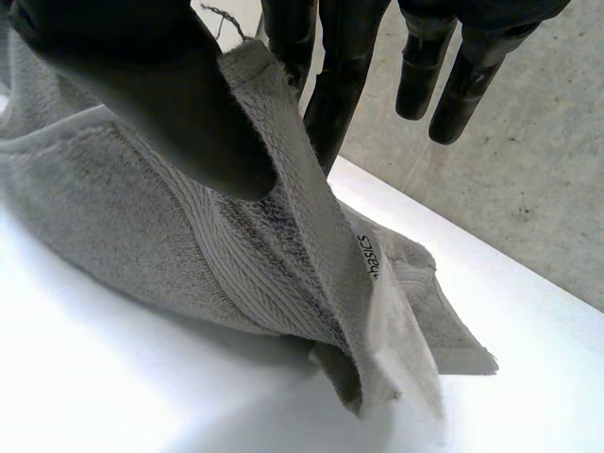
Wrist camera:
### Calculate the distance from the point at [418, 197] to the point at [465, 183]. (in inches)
About 3.6 inches apart.

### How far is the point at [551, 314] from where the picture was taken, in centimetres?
Roughly 48.7 centimetres.

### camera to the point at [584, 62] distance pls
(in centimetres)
Somewhere near 52.6 centimetres.

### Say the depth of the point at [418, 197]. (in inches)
It's 28.2 inches away.

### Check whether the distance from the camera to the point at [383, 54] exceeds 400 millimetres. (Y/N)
Y.

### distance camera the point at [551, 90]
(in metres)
The point at [551, 90] sits about 0.555 metres away.

